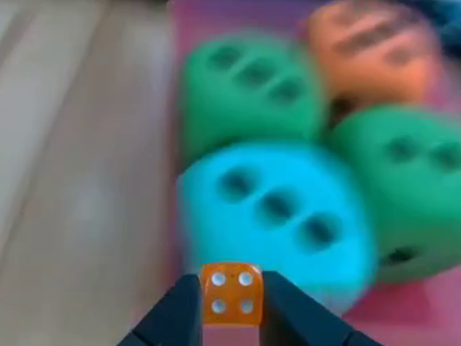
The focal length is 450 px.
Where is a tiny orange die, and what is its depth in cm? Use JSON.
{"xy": [229, 296], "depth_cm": 10.0}
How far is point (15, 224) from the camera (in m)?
0.279
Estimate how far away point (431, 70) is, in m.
0.286
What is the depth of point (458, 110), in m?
0.393
